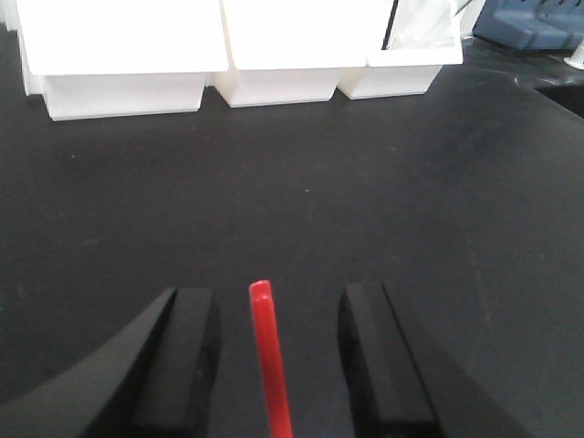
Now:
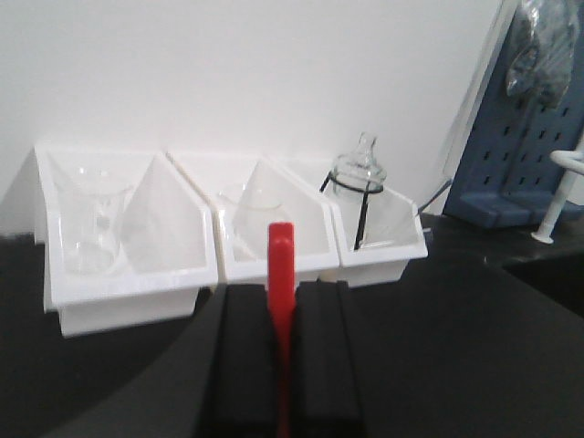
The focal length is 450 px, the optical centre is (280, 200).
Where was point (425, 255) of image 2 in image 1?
[460, 61]
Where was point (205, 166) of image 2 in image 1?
out of view
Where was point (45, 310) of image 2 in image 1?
[26, 92]
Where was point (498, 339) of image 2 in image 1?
[529, 152]
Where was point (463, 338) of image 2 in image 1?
[492, 149]
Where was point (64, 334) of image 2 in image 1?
[52, 117]
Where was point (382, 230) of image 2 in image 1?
[413, 33]
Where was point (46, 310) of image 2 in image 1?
[28, 92]
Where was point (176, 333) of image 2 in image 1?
[182, 127]
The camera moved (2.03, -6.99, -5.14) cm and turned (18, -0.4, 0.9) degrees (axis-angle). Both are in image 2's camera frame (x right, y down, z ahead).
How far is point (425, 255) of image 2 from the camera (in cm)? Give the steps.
In image 1: (460, 61)
Lens distortion: small
Without the rotation = (460, 61) rotated by (-18, 0.4, -0.9) degrees = (454, 204)
Shift in y = 204 − 255 = -51 px
Pixels from centre = 204 − 200 = 4 px
Depth = (focal length × move down − pixels from centre × move ahead) ÷ shift = (450 × (-6.99) − 4 × (-5.14)) ÷ (-51) = (-3145.5 − (-20.56)) ÷ (-51) = -3124.94 ÷ (-51) = 61.3 cm
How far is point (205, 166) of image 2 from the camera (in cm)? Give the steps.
In image 1: out of view, so can't triangulate
Estimated depth ≈ 64.9 cm
